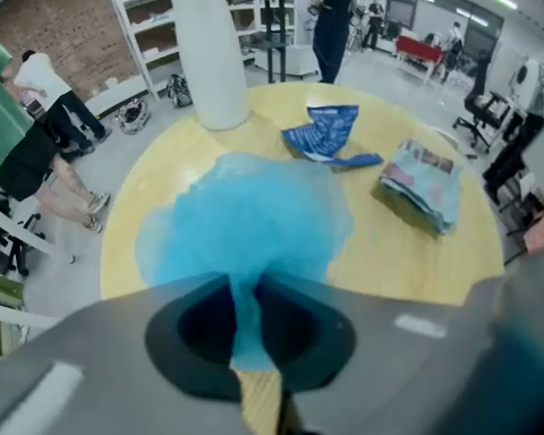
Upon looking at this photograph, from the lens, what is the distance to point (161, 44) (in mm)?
1331

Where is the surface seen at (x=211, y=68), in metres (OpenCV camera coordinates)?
(-0.071, -0.187, 0.155)

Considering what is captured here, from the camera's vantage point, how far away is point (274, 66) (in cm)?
193.0

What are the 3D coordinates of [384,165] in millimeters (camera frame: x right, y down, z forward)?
(160, -65, 217)

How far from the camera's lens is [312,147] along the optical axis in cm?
21.1

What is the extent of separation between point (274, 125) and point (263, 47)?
4.477ft

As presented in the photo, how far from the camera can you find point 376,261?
16.6 cm

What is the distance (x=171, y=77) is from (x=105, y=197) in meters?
1.52

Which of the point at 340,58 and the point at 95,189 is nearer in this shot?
the point at 95,189

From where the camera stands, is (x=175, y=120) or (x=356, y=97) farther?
(x=175, y=120)

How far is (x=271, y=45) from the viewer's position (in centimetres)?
94.5

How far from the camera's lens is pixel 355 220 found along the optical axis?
183 millimetres

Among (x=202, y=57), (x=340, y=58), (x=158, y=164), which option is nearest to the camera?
(x=202, y=57)

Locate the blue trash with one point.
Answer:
(249, 220)

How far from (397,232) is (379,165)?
9.5cm

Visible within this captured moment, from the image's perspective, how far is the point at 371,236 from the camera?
17.7 cm

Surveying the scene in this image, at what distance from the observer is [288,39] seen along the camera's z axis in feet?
7.44

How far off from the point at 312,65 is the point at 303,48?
0.993ft
